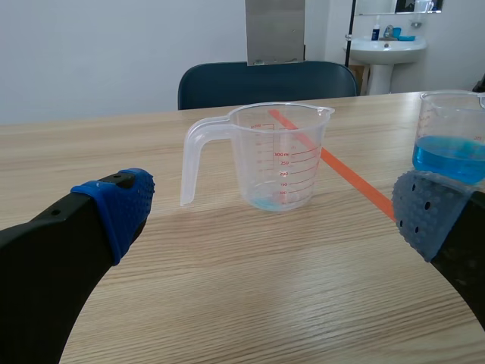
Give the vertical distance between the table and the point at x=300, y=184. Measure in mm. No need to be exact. Its height is 29 mm.
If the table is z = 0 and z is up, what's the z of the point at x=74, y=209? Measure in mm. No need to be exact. Its height is 124 mm.
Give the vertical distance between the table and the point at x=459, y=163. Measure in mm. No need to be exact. Its height is 29 mm.
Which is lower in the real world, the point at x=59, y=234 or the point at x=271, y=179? It's the point at x=271, y=179.
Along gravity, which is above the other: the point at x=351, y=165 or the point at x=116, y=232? It's the point at x=116, y=232.
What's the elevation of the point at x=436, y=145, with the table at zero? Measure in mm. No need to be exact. Its height is 44 mm.
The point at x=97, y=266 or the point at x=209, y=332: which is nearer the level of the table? It's the point at x=209, y=332.
